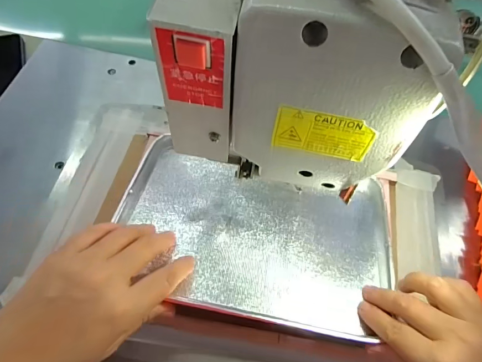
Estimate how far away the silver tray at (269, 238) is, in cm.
33.8
